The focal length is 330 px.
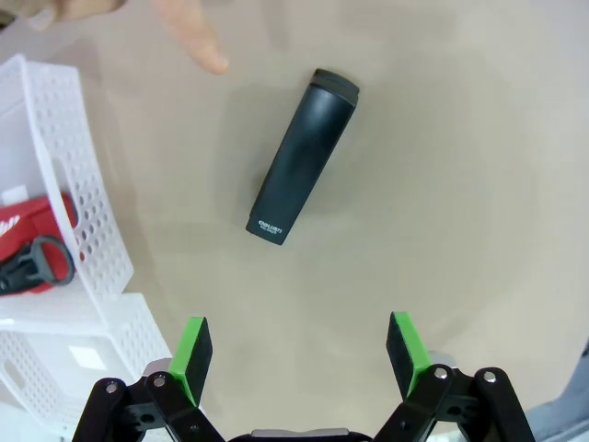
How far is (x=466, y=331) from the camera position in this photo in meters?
0.288

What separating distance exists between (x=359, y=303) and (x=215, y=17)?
0.830ft

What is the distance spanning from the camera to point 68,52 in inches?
8.15

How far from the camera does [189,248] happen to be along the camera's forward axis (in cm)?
27.1

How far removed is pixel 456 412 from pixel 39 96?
0.920 ft

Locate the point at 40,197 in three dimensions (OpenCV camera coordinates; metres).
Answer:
(-0.245, -0.029, 0.254)

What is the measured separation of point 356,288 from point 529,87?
219 millimetres

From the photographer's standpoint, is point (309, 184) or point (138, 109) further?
point (138, 109)

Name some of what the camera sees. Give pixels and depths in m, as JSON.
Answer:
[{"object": "basket wall", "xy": [78, 184], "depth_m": 0.217}, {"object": "stapler", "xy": [304, 168], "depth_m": 0.188}]

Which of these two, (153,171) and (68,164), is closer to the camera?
(68,164)

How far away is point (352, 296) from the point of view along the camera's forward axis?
27.9 cm

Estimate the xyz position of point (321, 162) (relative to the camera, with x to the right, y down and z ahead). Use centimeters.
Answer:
(1.5, -3.7, 18.7)

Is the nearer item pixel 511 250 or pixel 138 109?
pixel 138 109

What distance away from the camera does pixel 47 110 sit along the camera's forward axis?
0.581ft

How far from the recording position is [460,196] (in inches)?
9.30

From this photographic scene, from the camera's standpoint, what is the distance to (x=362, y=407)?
342 mm

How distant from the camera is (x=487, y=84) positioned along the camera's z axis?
0.200 metres

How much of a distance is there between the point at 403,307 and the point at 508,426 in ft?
0.725
